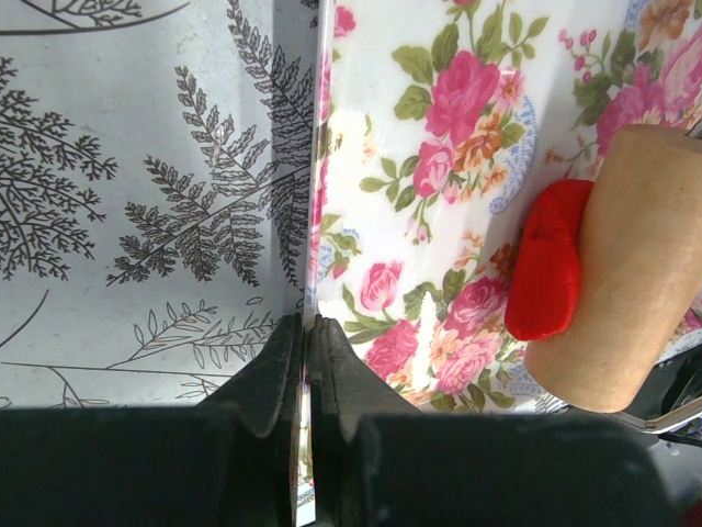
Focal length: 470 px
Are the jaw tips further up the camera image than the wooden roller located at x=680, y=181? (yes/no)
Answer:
No
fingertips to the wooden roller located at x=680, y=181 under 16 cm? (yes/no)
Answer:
Yes
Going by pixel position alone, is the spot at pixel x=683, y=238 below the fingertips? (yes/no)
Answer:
No
